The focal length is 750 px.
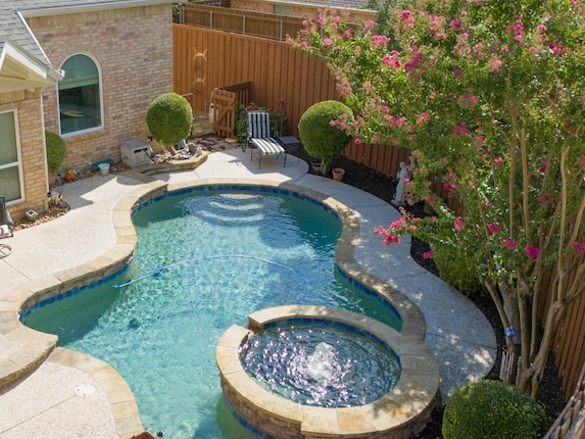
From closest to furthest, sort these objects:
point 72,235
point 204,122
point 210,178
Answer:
point 72,235 < point 210,178 < point 204,122

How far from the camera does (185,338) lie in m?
11.2

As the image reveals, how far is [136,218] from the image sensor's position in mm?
15425

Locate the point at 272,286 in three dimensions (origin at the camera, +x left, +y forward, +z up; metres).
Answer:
(0.35, 12.90, -1.14)

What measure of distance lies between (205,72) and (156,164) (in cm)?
551

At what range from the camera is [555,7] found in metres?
8.00

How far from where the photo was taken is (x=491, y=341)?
11.3 m

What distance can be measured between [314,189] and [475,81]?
9224 mm

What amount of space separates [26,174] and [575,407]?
11.2 m

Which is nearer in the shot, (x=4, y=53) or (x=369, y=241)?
(x=4, y=53)

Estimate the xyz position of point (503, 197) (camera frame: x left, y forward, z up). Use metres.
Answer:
(-2.70, 9.67, 0.28)

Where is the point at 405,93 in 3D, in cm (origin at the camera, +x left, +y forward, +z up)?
(-141, 940, 157)

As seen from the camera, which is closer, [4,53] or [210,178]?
[4,53]

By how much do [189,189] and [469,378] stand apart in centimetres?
843

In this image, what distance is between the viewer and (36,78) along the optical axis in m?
13.4

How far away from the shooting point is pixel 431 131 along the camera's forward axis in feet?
29.2

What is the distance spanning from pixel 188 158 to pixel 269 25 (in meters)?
4.98

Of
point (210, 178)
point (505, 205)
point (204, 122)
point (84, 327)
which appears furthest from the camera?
point (204, 122)

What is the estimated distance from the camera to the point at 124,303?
40.0 ft

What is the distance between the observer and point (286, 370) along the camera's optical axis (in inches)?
409

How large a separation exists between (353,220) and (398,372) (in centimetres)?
528

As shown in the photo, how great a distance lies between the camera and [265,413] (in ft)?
30.1
